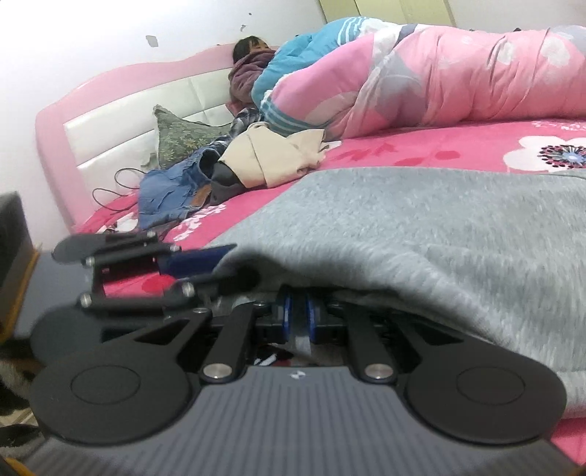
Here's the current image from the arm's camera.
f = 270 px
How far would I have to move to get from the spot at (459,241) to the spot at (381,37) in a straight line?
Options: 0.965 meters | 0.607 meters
0.607 meters
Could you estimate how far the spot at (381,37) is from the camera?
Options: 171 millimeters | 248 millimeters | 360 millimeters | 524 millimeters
524 millimeters
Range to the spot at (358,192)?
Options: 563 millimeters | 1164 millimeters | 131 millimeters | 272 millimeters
272 millimeters
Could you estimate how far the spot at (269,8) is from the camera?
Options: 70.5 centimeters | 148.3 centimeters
148.3 centimeters
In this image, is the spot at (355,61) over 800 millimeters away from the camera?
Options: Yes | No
No
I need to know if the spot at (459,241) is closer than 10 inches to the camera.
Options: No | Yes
Yes
